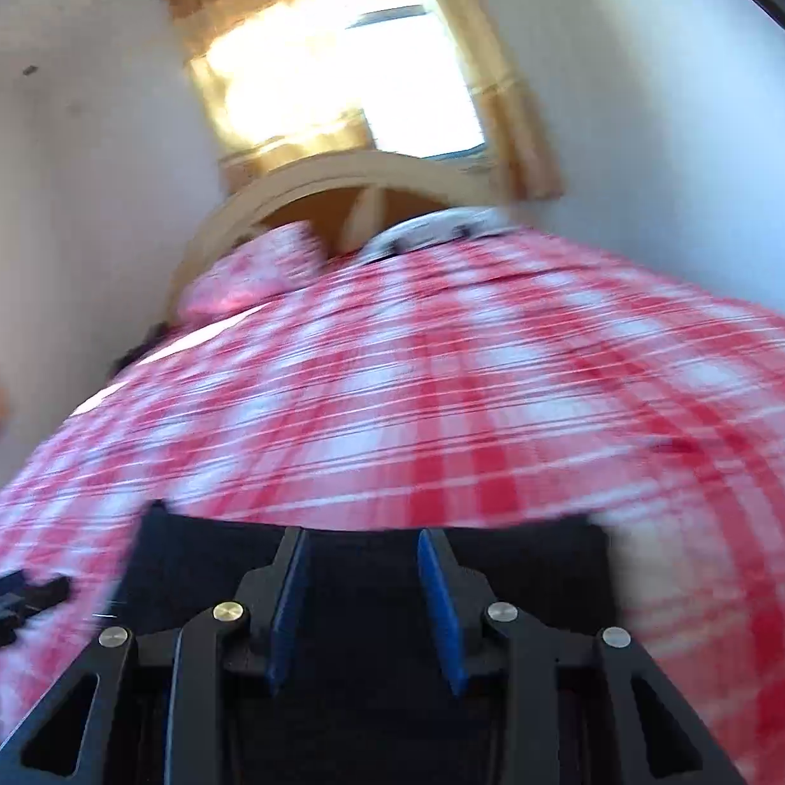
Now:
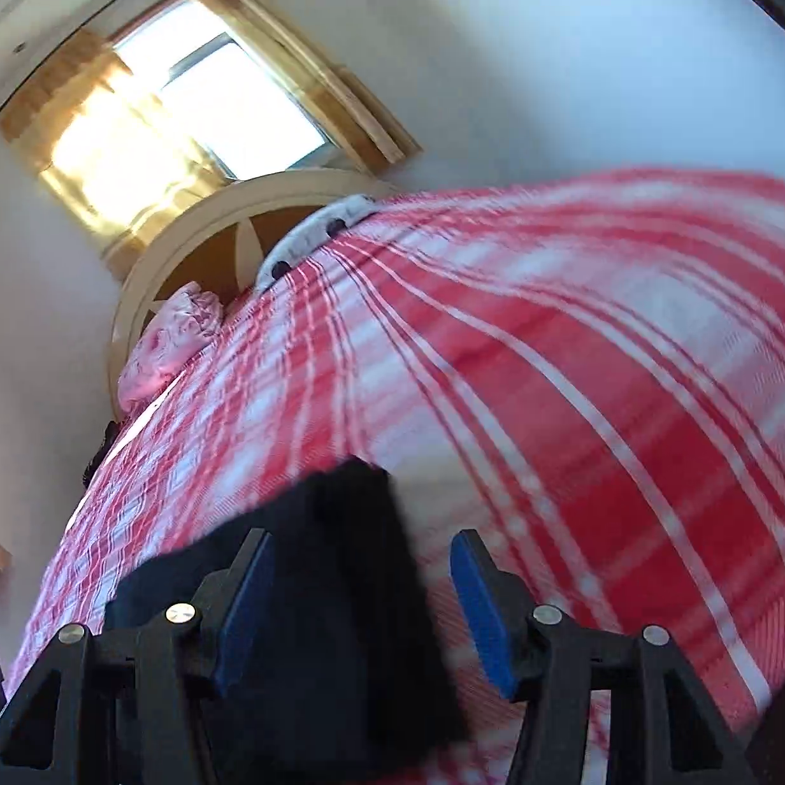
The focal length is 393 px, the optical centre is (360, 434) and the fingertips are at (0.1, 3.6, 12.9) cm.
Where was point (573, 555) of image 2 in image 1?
[746, 665]
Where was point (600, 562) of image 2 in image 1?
[760, 675]
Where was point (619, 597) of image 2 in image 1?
[762, 705]
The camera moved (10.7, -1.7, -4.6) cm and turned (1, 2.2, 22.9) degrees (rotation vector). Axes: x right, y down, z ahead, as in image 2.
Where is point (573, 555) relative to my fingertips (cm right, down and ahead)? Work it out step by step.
Same point in image 1: (746, 665)
Lens distortion: too large to triangulate
Depth ≈ 13.2 cm
Right of the camera ≈ 8.3 cm
Down from the camera ≈ 4.8 cm
Offset = (right, down, depth) - fingertips = (8.3, 4.8, 13.2) - (0.1, 3.6, 12.9) = (8.2, 1.2, 0.3) cm
If I closed now, would that point be between the fingertips? no
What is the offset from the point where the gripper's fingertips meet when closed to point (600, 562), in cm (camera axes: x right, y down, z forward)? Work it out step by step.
Same point in image 1: (760, 675)
Lens distortion: too large to triangulate
Depth ≈ 12.4 cm
Right of the camera ≈ 9.2 cm
Down from the camera ≈ 4.9 cm
Offset = (right, down, depth) - fingertips = (9.2, 4.9, 12.4) - (0.1, 3.6, 12.9) = (9.1, 1.3, -0.5) cm
If I closed now, would that point be between the fingertips? no
